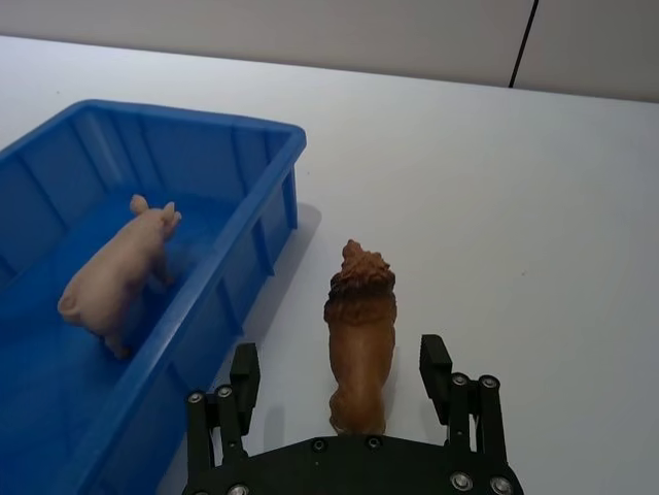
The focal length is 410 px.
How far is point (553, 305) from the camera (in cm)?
25.1
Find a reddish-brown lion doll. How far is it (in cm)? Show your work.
Position in the image: (360, 325)
Edge pixels: (328, 336), (394, 336)
Size in the image = 394 - 328 = 66 px
True size ≈ 3.0 cm
Depth = focal length · true size / size in the image = 410 · 3.0 / 66 = 18.6 cm
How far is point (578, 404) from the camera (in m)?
0.207
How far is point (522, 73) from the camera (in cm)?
45.2
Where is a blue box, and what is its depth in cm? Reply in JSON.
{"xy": [257, 227], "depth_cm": 22.6}
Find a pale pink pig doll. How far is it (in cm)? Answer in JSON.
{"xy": [118, 273], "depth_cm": 20.9}
